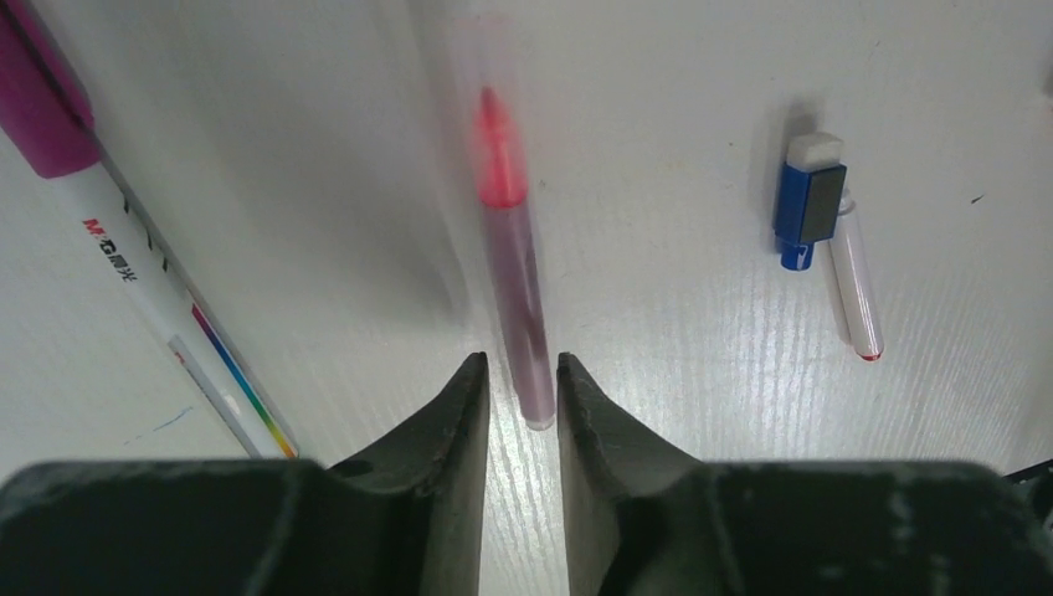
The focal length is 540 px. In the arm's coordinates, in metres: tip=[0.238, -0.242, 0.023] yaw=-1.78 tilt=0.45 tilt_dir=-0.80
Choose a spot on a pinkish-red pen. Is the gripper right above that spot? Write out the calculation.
Pinkish-red pen: at (512, 262)
Going straight down, the gripper lands at: (513, 339)
Error right in the image ≈ 0.000 m
Error up in the image ≈ 0.025 m
Image right, in the arm's axes = (cos(yaw), sin(yaw)) = (cos(-1.78), sin(-1.78)) = (-0.208, -0.978)
Image up, in the arm's axes = (-sin(yaw), cos(yaw)) = (0.978, -0.208)
Move = error right · image right + error up · image up = 0.000 · (-0.208, -0.978) + 0.025 · (0.978, -0.208) = (0.024, -0.005) m
Goal = tip + move = (0.238, -0.242) + (0.024, -0.005) = (0.262, -0.247) m
Distance to move = √(0.024² + (-0.005)²) = 0.025 m
Lined up (within 0.02 m)? 0.025 ≥ 0.02, so no
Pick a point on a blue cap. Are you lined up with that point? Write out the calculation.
Blue cap: at (811, 199)
Going straight down, the gripper lands at: (513, 339)
Error right in the image ≈ 0.083 m
Error up in the image ≈ 0.040 m
Image right, in the arm's axes = (cos(yaw), sin(yaw)) = (cos(-1.78), sin(-1.78)) = (-0.208, -0.978)
Image up, in the arm's axes = (-sin(yaw), cos(yaw)) = (0.978, -0.208)
Move = error right · image right + error up · image up = 0.083 · (-0.208, -0.978) + 0.040 · (0.978, -0.208) = (0.022, -0.089) m
Goal = tip + move = (0.238, -0.242) + (0.022, -0.089) = (0.260, -0.331) m
Distance to move = √(0.022² + (-0.089)²) = 0.092 m
Lined up (within 0.02 m)? 0.092 ≥ 0.02, so no
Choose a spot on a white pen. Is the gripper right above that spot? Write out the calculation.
White pen: at (163, 298)
Going straight down, the gripper lands at: (513, 339)
Error right in the image ≈ -0.084 m
Error up in the image ≈ 0.030 m
Image right, in the arm's axes = (cos(yaw), sin(yaw)) = (cos(-1.78), sin(-1.78)) = (-0.208, -0.978)
Image up, in the arm's axes = (-sin(yaw), cos(yaw)) = (0.978, -0.208)
Move = error right · image right + error up · image up = -0.084 · (-0.208, -0.978) + 0.030 · (0.978, -0.208) = (0.047, 0.076) m
Goal = tip + move = (0.238, -0.242) + (0.047, 0.076) = (0.285, -0.166) m
Distance to move = √(0.047² + 0.076²) = 0.089 m
Lined up (within 0.02 m)? 0.089 ≥ 0.02, so no
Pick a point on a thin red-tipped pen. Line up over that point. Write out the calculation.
Thin red-tipped pen: at (858, 293)
Going straight down, the gripper lands at: (513, 339)
Error right in the image ≈ 0.121 m
Error up in the image ≈ 0.000 m
Image right, in the arm's axes = (cos(yaw), sin(yaw)) = (cos(-1.78), sin(-1.78)) = (-0.208, -0.978)
Image up, in the arm's axes = (-sin(yaw), cos(yaw)) = (0.978, -0.208)
Move = error right · image right + error up · image up = 0.121 · (-0.208, -0.978) + 0.000 · (0.978, -0.208) = (-0.025, -0.118) m
Goal = tip + move = (0.238, -0.242) + (-0.025, -0.118) = (0.213, -0.360) m
Distance to move = √((-0.025)² + (-0.118)²) = 0.121 m
Lined up before the move (within 0.02 m)? 0.121 ≥ 0.02, so no
